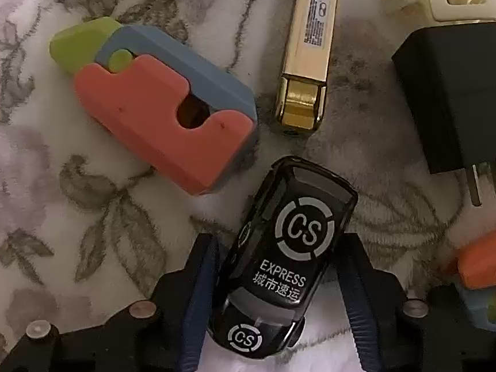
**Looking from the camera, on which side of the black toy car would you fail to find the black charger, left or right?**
left

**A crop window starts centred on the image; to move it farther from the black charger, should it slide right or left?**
left

